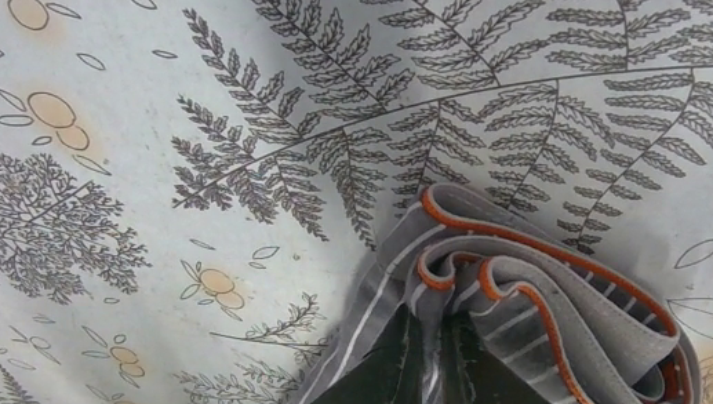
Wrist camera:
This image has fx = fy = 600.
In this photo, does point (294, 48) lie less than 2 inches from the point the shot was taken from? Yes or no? No.
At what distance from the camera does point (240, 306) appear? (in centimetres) It's about 18.2 centimetres away.
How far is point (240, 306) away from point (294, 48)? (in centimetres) It's about 8.7 centimetres.
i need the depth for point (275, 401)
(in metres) Estimated at 0.211 metres.
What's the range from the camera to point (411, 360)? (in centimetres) I'd say 10.1 centimetres.
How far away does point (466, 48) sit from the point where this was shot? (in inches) Somewhere near 4.6 inches.
